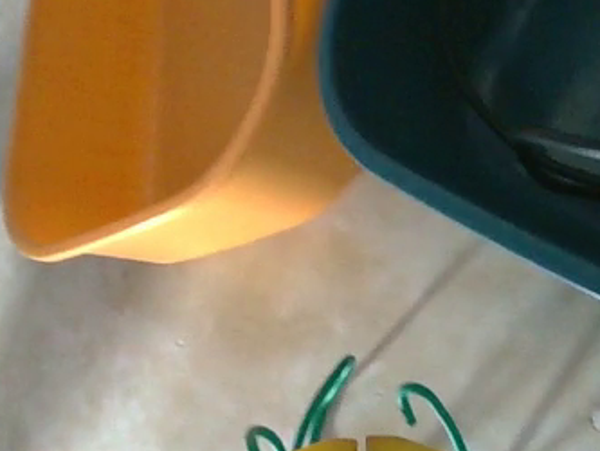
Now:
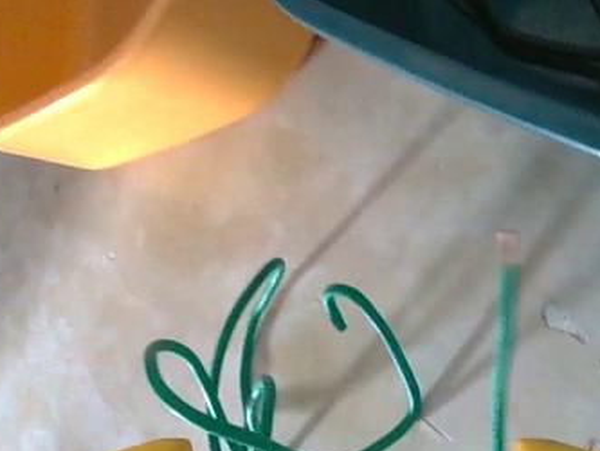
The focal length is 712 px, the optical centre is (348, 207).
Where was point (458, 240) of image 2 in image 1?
[508, 344]
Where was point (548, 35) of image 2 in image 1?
[585, 160]
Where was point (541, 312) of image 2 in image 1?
[587, 415]
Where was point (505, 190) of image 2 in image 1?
[550, 300]
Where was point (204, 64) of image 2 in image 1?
[274, 185]
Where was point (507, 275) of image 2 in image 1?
[553, 378]
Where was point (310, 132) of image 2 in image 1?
[367, 236]
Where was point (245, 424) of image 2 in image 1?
out of view
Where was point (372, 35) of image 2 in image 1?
[437, 192]
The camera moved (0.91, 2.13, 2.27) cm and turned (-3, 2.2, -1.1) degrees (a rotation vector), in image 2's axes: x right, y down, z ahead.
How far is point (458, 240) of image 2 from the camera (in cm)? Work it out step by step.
In image 1: (508, 344)
Lens distortion: small
Corrected for the turn = (508, 344) rotated by (3, -2.2, 1.1) degrees = (476, 308)
Parallax in y = 308 - 240 = 68 px
Pixels from centre = 308 - 207 = 101 px
Depth = (focal length * move down - pixels from centre * move ahead) / parallax = (712 * 2.13 - 101 * 2.27) / 68 = (1516.56 - 229.27) / 68 = 1287.29 / 68 = 18.9 cm
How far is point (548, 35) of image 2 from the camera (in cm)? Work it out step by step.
In image 1: (585, 160)
Lens distortion: small
Corrected for the turn = (585, 160) rotated by (3, -2.2, 1.1) degrees = (557, 127)
Parallax in y = 127 - 35 = 92 px
Pixels from centre = 127 - 207 = -80 px
Depth = (focal length * move down - pixels from centre * move ahead) / parallax = (712 * 2.13 - (-80) * 2.27) / 92 = (1516.56 - (-181.6)) / 92 = 1698.16 / 92 = 18.5 cm
